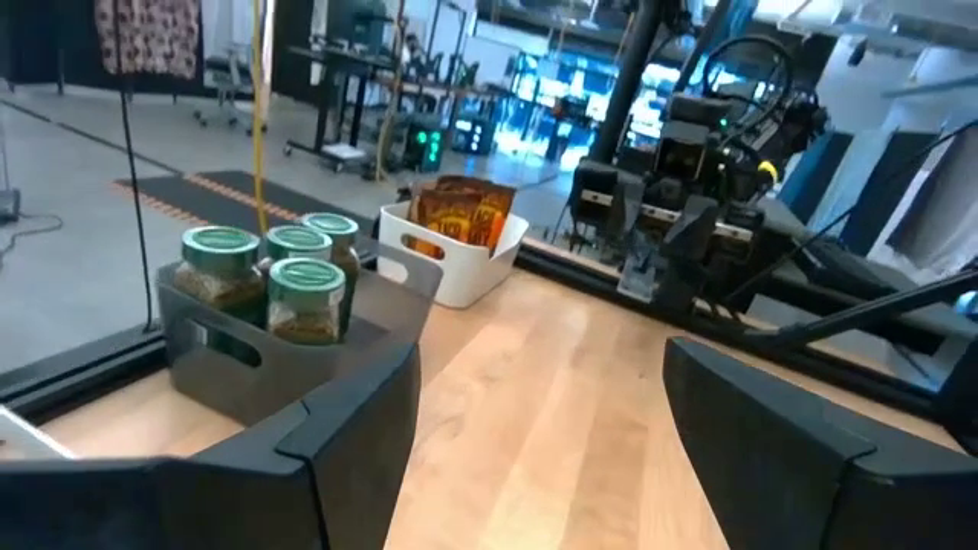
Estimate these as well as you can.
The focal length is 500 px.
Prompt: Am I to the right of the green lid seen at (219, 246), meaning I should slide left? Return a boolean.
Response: true

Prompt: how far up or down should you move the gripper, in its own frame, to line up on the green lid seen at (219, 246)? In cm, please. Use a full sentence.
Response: The up/down move of the end effector in its own frame that lines it up with the green lid seen at (219, 246) is 3 cm down.

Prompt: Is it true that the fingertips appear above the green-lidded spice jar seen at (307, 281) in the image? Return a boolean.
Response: False.

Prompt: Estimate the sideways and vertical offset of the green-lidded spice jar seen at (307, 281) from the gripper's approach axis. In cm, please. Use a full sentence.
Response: The in-plane displacement from the gripper axis to the green-lidded spice jar seen at (307, 281) amounts to 12 cm to the left and 5 cm down.

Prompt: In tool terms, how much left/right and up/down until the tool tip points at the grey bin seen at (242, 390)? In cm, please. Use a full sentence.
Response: Pointing the fingers straight at the grey bin calls for a shift of 17 cm to the left and 12 cm down.

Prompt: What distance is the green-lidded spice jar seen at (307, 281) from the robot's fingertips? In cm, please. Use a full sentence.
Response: Distance from the claw tips to the green-lidded spice jar seen at (307, 281) is estimated at 22 cm.

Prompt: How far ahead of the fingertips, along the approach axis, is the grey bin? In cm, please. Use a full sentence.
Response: Looking down the gripper's axis, the fingertips are behind the grey bin by 18 cm.

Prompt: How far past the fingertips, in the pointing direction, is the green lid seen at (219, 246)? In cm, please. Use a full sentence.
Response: Along the tool axis, the green lid seen at (219, 246) sits beyond the tool tip by 20 cm.

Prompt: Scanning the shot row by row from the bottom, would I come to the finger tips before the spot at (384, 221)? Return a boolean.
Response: True.

